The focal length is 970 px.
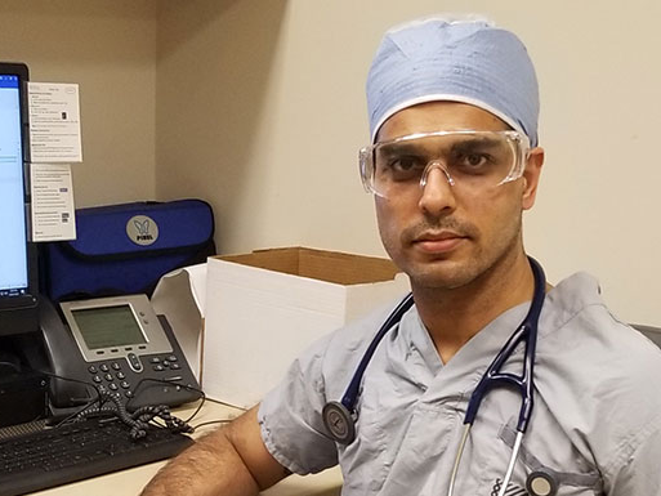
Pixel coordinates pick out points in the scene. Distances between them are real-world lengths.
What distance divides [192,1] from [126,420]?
3.31 feet

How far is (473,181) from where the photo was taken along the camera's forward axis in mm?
1133

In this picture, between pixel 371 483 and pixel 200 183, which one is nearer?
pixel 371 483

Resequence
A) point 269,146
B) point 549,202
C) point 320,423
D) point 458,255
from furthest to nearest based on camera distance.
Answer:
1. point 269,146
2. point 549,202
3. point 320,423
4. point 458,255

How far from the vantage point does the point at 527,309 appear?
3.85ft

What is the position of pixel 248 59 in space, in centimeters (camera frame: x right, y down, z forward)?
(-17, -40, 204)

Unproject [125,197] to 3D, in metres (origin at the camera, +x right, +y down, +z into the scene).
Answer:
(-0.46, -0.11, 2.19)

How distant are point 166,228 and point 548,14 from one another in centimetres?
88

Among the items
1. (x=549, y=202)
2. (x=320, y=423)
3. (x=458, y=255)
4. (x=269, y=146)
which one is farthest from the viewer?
(x=269, y=146)

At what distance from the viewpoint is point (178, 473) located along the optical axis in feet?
4.46

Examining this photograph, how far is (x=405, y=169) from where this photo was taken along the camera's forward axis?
1.17 meters

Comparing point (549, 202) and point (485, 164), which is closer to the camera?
point (485, 164)

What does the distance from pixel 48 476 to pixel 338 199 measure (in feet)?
2.62

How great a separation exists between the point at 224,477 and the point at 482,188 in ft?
1.83

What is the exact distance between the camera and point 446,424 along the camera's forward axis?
3.75ft

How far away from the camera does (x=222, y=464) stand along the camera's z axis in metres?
1.38

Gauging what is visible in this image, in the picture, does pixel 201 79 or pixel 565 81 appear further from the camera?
pixel 201 79

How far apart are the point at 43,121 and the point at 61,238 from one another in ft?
0.67

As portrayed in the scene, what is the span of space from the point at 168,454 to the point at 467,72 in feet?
2.42

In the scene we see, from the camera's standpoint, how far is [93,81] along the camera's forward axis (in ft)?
6.86

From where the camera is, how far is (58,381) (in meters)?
1.61

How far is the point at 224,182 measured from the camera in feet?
6.94

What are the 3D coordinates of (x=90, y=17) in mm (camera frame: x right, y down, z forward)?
(-511, -492, 2067)
